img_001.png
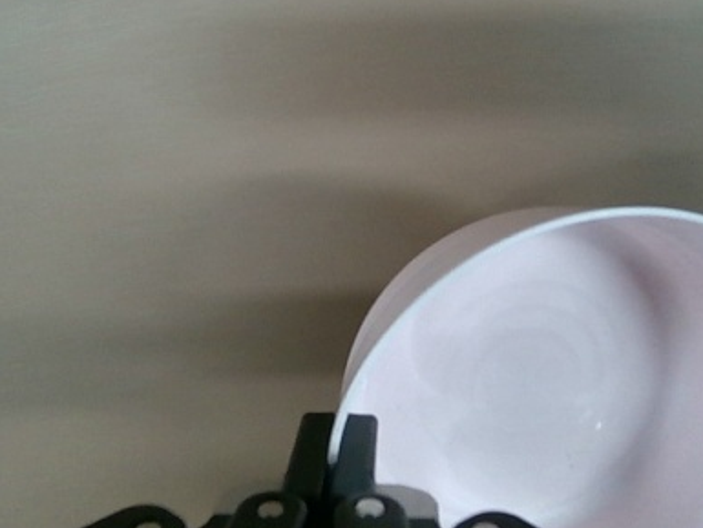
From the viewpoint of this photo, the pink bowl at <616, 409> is 19.0 cm away.
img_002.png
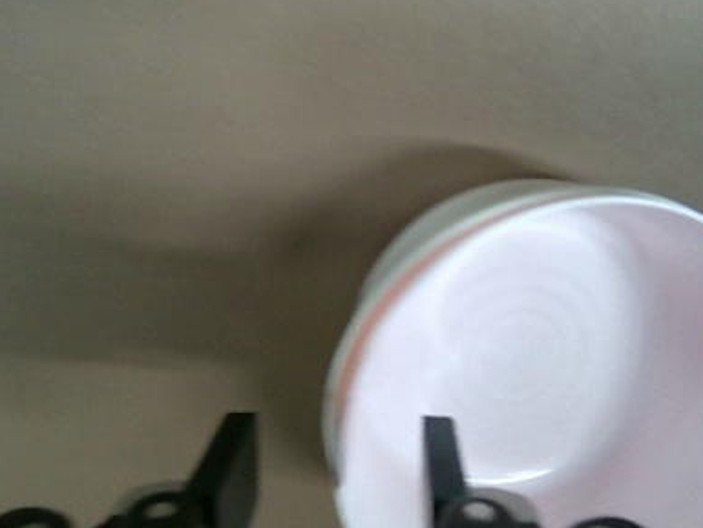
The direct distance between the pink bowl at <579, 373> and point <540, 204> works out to 6.7 cm.
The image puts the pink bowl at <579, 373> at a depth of 20.5 cm.
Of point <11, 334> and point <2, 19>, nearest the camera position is point <2, 19>.
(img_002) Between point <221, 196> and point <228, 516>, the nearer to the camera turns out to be point <228, 516>.
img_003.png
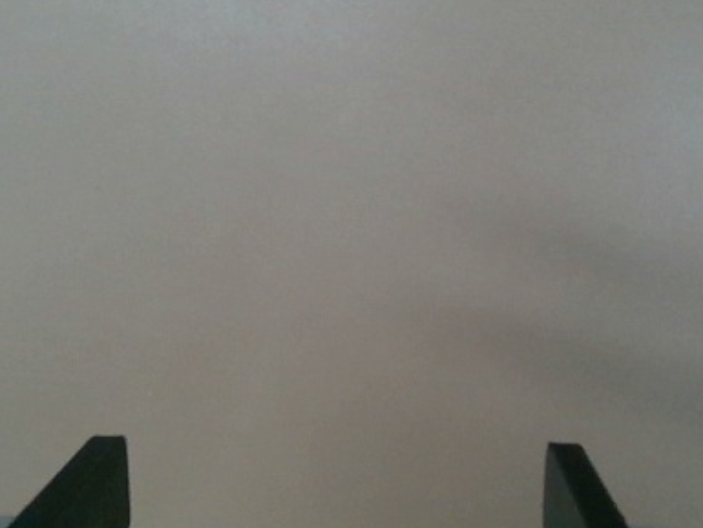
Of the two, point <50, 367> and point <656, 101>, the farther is point <50, 367>.
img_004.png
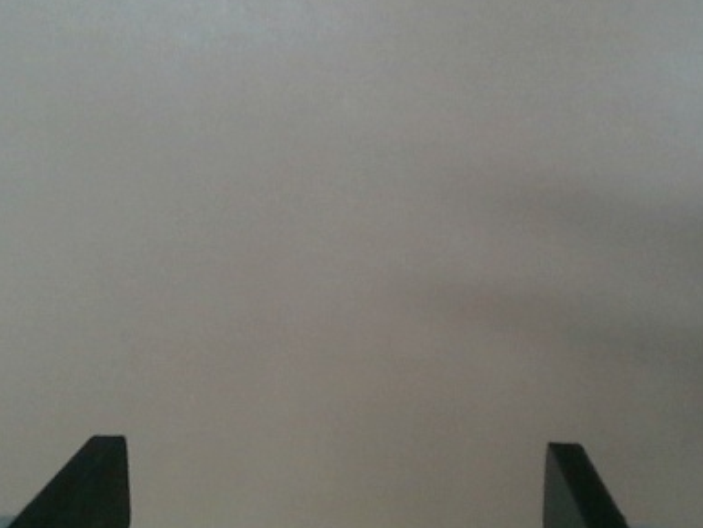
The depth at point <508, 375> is 65.2 cm.
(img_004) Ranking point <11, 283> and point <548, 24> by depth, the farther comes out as point <11, 283>.
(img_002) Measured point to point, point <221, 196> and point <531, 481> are 12.3 cm apart.
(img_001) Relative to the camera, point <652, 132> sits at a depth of 21.6 cm.
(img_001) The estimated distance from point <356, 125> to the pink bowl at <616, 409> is 10.9 cm.
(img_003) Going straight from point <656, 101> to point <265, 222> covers 34.8 cm.
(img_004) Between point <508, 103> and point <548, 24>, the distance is 7.3 cm.
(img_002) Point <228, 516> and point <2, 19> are 12.9 cm apart.
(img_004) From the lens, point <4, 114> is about 62.6 cm away.
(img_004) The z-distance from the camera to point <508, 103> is 59.2 cm.
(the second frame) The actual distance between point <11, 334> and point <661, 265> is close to 18.1 cm.
